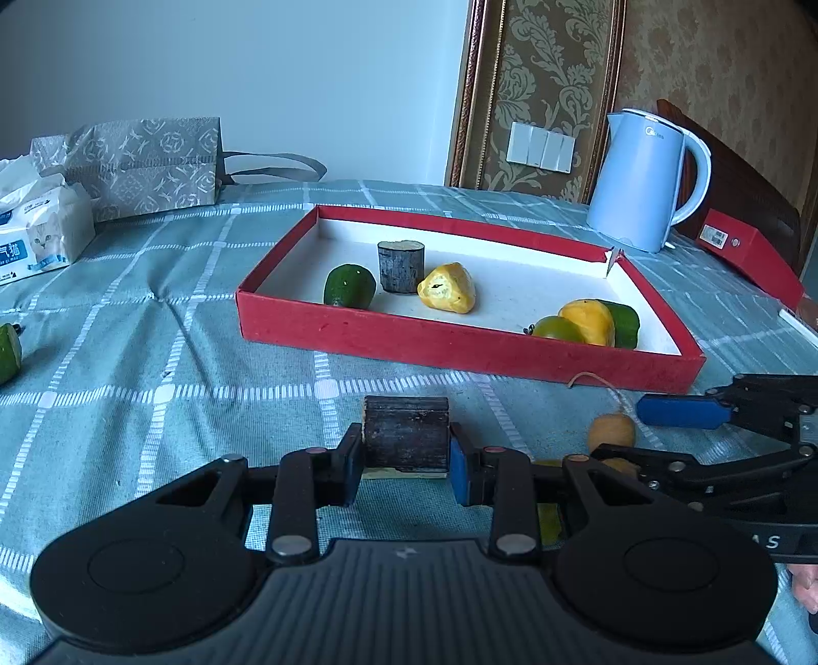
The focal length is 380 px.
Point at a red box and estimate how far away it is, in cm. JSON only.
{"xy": [279, 306], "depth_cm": 20.3}
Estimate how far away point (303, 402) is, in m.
0.191
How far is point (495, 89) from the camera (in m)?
0.629
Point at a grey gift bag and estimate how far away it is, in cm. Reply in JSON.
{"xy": [134, 167], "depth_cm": 35.9}
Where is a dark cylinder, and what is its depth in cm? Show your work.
Position in the image: (402, 264)
Edge pixels: (400, 241), (402, 293)
Apparent size = √((402 - 400)² + (293 - 241)²) = 52 px
Actual size ≈ 3.9 cm
Depth = focal length × actual size / apparent size = 380 × 3.9 / 52 = 28.5 cm
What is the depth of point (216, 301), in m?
0.256
